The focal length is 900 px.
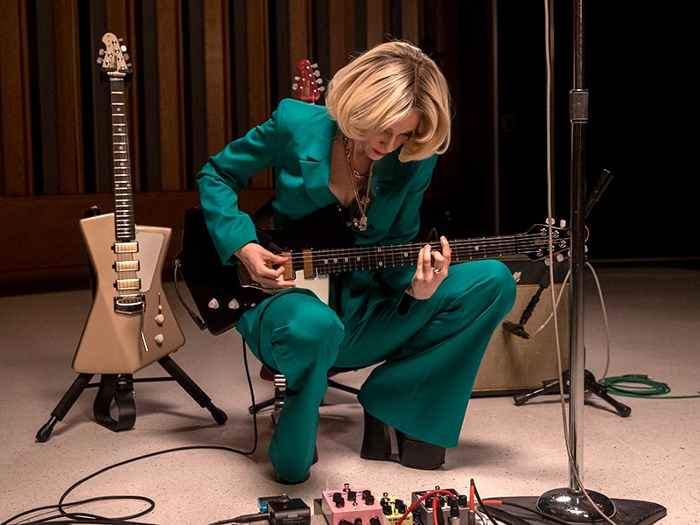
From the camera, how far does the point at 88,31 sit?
5709mm

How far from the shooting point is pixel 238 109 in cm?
628

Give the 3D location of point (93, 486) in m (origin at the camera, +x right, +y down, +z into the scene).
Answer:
(-0.64, 0.56, 2.24)

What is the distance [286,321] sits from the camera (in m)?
2.10

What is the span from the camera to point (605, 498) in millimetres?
1963

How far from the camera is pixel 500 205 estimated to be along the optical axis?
19.9ft

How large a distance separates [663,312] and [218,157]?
297 cm

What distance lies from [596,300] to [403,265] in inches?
117

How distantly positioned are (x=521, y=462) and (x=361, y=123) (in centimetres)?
101

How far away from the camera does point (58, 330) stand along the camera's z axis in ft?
14.3

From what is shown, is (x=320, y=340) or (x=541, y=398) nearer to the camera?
(x=320, y=340)

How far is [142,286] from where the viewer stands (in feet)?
9.05

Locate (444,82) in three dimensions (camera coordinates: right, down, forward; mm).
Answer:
(228, -436, 2171)

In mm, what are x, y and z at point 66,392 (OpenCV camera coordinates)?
(-960, 439, 3044)

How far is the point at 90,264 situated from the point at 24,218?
120 inches

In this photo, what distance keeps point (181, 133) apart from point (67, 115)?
773mm

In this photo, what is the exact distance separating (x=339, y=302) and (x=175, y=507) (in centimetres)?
66

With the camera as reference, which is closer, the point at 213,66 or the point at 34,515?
the point at 34,515

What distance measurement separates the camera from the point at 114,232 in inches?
107

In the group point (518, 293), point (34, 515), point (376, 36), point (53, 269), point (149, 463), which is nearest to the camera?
point (34, 515)

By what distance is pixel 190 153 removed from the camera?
6222 millimetres

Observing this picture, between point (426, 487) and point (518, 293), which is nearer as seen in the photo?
point (426, 487)

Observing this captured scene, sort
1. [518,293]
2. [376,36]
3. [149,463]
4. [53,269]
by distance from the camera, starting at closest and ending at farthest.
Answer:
1. [149,463]
2. [518,293]
3. [53,269]
4. [376,36]
